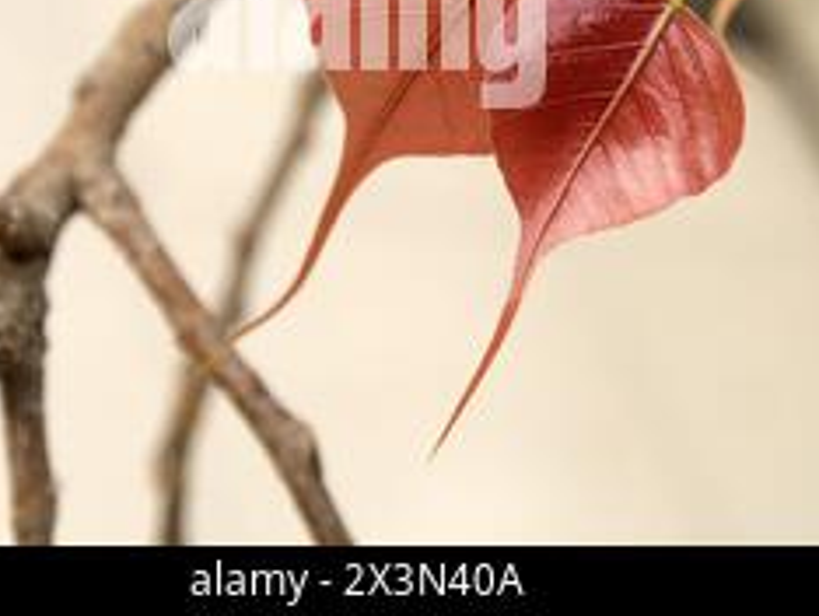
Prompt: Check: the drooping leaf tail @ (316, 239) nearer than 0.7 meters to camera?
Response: Yes

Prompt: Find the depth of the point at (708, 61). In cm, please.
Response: 42 centimeters

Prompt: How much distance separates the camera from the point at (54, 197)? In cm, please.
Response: 52 centimeters

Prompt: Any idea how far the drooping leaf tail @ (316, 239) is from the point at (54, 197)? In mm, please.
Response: 122 millimeters

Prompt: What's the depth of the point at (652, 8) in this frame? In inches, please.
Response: 16 inches

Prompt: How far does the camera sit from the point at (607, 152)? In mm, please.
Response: 415 millimeters

